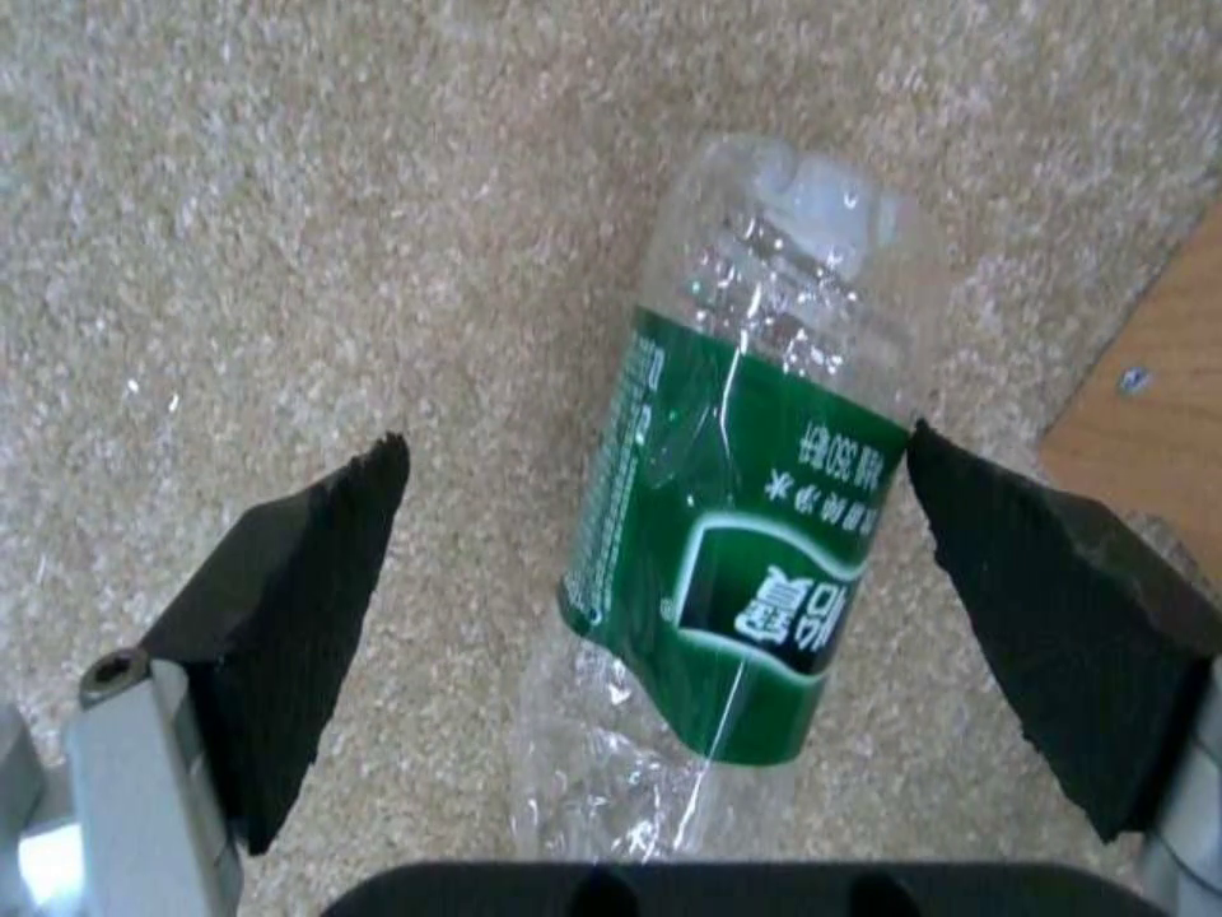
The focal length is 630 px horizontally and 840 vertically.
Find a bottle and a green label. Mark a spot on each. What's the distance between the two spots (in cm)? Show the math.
Bottle: at (770, 390), depth: about 11.2 cm
Green label: at (740, 485), depth: about 11.3 cm
Difference across the image: about 1.4 cm
Depth difference = 11.3 - 11.2 = 0.1 cm
Distance = sqrt(difference across the image^2 + depth difference^2) = sqrt(1.4^2 + 0.1^2) = 1.4 cm
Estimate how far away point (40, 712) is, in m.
0.170
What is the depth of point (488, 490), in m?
0.172
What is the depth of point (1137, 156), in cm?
17.3
